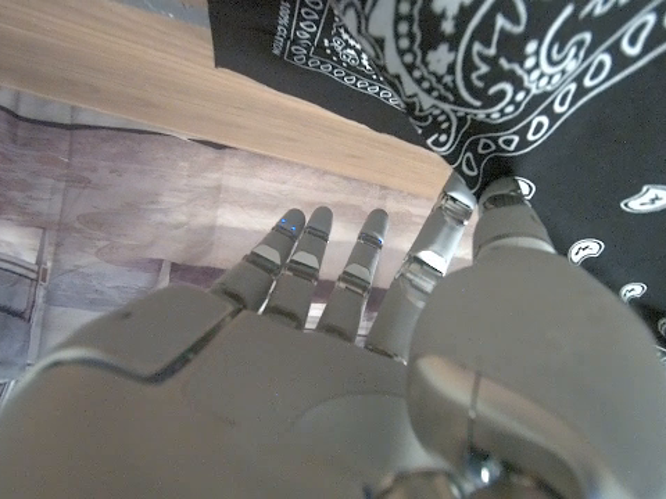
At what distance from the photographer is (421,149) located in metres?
0.322

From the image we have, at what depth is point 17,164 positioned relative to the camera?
0.475 meters

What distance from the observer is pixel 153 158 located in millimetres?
469

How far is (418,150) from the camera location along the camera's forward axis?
0.328 meters

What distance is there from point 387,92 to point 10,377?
0.621 metres

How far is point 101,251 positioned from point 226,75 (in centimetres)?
33.8

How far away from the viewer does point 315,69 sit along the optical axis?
23.3 centimetres

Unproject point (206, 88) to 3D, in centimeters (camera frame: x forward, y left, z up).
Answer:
(30.7, 11.9, 14.2)

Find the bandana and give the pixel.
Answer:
(595, 111)

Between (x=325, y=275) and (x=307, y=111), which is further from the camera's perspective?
(x=325, y=275)

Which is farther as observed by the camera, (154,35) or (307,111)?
(307,111)

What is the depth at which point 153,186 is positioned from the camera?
0.468 m

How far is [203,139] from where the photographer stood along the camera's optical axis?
1.513ft

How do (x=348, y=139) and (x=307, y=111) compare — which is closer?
(x=307, y=111)

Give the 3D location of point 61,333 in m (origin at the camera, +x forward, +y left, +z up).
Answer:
(0.461, 0.384, -0.111)

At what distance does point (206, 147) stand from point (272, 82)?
0.818 ft

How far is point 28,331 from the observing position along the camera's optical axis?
470mm

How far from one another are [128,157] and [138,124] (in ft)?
0.156
